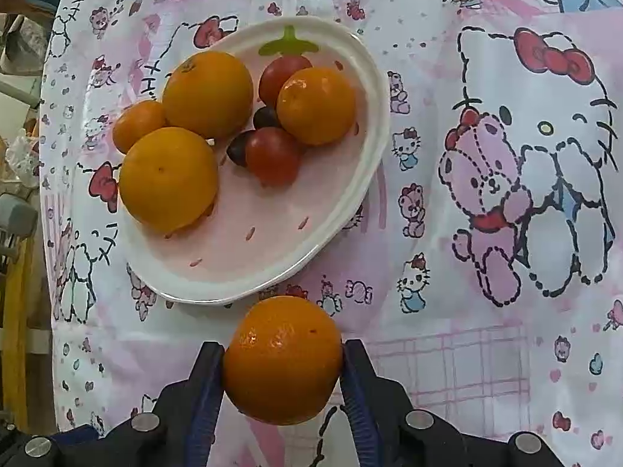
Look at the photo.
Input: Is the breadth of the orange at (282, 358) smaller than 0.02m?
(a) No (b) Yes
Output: a
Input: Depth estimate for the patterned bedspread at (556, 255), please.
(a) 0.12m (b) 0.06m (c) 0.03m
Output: a
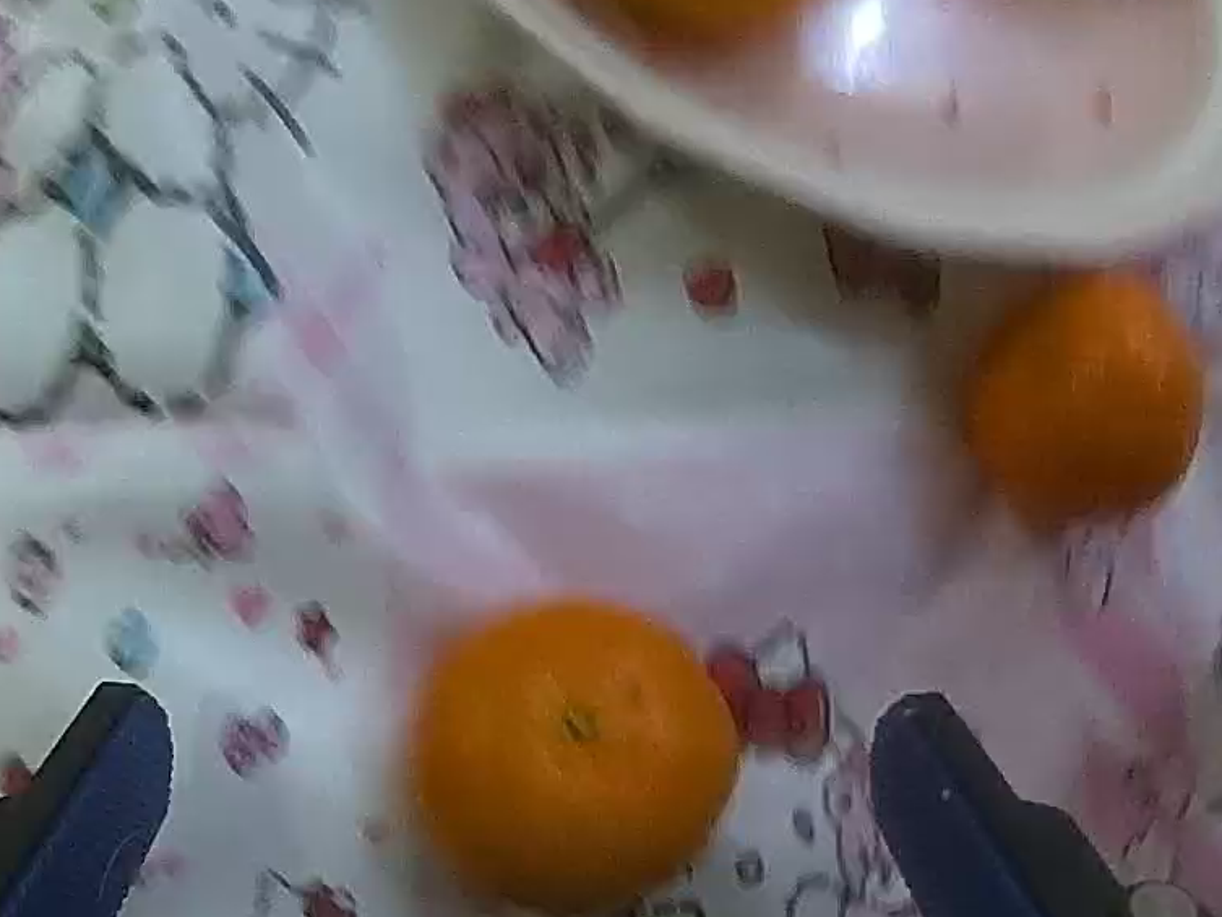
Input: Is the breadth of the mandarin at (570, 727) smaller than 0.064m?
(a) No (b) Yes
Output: b
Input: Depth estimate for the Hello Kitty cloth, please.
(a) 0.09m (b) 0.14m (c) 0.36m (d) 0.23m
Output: b
